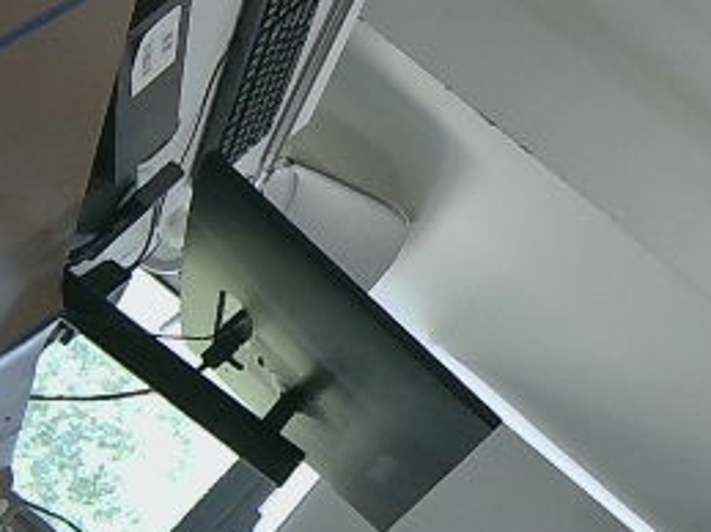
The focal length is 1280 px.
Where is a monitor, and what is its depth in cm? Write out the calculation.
Position in the image: (306, 349)
Opposite edges: (185, 234), (440, 476)
Size in pixels = sqrt((440 - 185)^2 + (476 - 234)^2) = 352 px
Physical size: about 31.2 cm
Depth = focal length * physical size / size in pixels = 1280 * 31.2 / 352 = 113.5 cm
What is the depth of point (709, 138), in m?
2.574
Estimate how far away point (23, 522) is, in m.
1.307
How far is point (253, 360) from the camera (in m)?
1.250
